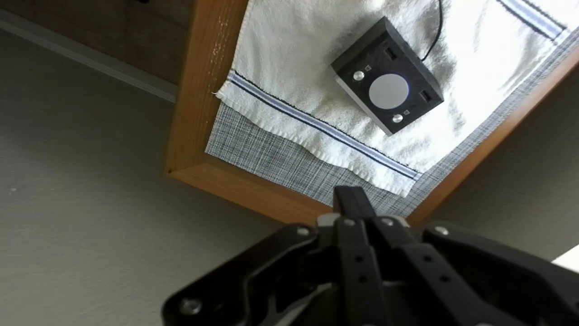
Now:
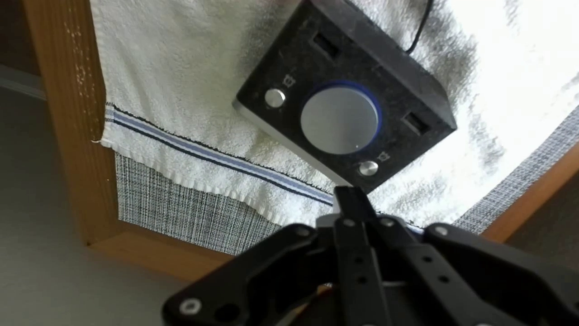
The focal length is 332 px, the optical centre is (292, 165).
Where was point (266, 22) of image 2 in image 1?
[347, 34]
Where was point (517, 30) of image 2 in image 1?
[478, 56]
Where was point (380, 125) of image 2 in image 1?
[408, 95]
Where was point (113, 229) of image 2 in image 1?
[195, 160]
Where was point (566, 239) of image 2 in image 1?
[495, 183]
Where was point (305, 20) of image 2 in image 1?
[384, 40]
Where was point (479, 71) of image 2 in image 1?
[457, 75]
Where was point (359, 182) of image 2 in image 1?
[390, 126]
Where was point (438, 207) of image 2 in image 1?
[425, 155]
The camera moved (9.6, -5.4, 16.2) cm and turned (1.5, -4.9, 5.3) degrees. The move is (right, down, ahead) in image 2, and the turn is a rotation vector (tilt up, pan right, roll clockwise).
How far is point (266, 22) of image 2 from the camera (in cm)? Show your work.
In image 1: (347, 34)
Lens distortion: small
Without the rotation = (347, 34) rotated by (-1.5, 4.9, -5.3) degrees = (364, 36)
Shift in x = 364 - 266 = 98 px
Pixels from centre = 364 - 292 = 72 px
Depth = (focal length * move right - pixels from centre * move ahead) / shift = (332 * 9.6 - 72 * 16.2) / 98 = (3187.2 - 1166.4) / 98 = 2020.8 / 98 = 20.6 cm
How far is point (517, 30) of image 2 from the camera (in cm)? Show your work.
In image 1: (478, 56)
Lens distortion: small
Without the rotation = (478, 56) rotated by (-1.5, 4.9, -5.3) degrees = (504, 41)
Shift in x = 504 - 517 = -13 px
Pixels from centre = 504 - 292 = 212 px
Depth = (focal length * move right - pixels from centre * move ahead) / shift = (332 * 9.6 - 212 * 16.2) / (-13) = (3187.2 - 3434.4) / (-13) = -247.2 / (-13) = 19.0 cm
